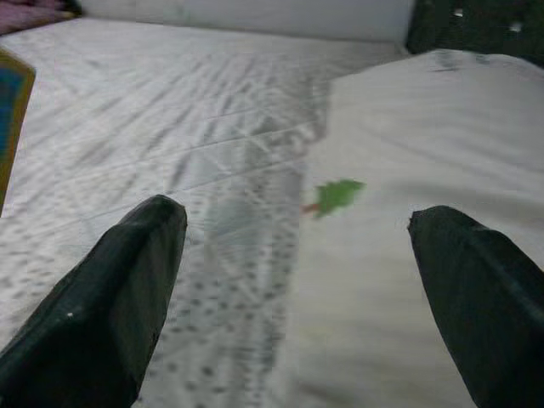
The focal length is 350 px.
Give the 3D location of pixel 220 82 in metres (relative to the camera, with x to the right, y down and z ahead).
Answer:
(-0.125, -0.284, 0.841)

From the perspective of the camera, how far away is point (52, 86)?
75.7cm

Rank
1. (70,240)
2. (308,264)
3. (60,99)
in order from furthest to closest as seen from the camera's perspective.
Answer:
(60,99)
(70,240)
(308,264)

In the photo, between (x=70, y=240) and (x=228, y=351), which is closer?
(x=228, y=351)

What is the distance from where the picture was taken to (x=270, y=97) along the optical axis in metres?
0.783

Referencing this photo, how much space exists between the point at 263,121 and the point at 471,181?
497 mm

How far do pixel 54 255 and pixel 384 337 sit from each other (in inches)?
13.25

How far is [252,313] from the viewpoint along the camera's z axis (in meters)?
0.323

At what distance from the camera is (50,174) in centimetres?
48.2

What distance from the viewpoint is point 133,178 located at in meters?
0.487

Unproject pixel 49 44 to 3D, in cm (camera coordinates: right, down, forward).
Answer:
(-66.7, -46.5, 104.0)

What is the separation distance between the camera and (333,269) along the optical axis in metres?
0.229

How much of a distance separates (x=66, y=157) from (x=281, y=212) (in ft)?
1.111

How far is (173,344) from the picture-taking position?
0.291 metres

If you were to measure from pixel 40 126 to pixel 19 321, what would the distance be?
426 mm

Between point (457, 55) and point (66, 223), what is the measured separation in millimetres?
529

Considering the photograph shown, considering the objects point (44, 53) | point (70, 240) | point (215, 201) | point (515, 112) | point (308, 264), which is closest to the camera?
point (308, 264)

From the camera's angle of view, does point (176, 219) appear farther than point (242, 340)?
No

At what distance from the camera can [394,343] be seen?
0.623 feet

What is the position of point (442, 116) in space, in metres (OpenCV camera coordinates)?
(0.150, -0.074, 0.304)

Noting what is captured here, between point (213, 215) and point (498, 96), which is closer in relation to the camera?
point (498, 96)

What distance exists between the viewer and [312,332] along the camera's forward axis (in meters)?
0.217

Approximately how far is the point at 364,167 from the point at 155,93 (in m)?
0.613
